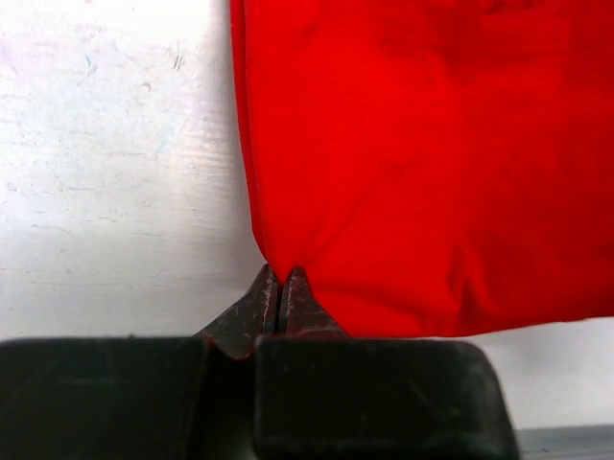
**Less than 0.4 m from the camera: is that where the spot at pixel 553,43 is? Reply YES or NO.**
YES

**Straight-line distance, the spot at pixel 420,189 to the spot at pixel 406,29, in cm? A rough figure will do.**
8 cm

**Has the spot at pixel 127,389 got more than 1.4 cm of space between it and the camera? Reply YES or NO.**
YES

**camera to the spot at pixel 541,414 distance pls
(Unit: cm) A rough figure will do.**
25 cm

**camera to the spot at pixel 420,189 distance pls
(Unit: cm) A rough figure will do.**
20 cm

